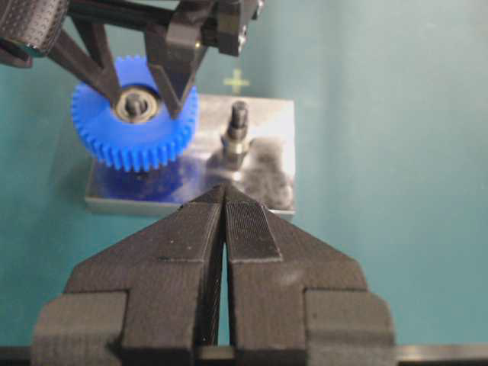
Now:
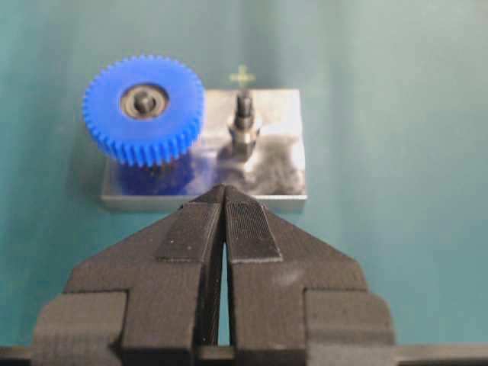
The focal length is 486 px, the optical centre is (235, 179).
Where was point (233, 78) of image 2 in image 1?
[227, 83]
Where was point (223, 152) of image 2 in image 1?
[213, 159]
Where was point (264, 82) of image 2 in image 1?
[258, 90]
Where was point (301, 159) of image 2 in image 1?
[292, 173]
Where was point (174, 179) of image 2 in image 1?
[162, 185]
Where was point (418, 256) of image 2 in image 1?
[403, 278]
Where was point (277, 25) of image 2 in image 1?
[275, 33]
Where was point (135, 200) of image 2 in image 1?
[120, 204]
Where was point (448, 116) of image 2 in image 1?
[440, 137]
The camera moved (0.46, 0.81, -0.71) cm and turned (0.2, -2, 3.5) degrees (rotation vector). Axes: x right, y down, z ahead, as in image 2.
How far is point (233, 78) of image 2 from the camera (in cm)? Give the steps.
Match in image 1: (227, 83)
Lens distortion: small
Without the rotation = (227, 83) rotated by (-0.2, 2, -3.5) degrees = (238, 85)
Parallax in y = 85 - 78 = 7 px, too small to triangulate
Estimated depth: about 43.4 cm
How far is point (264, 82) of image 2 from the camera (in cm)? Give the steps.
Match in image 1: (258, 90)
Lens distortion: small
Without the rotation = (258, 90) rotated by (-0.2, 2, -3.5) degrees = (270, 90)
Parallax in y = 90 - 82 = 8 px, too small to triangulate
Estimated depth: about 43.1 cm
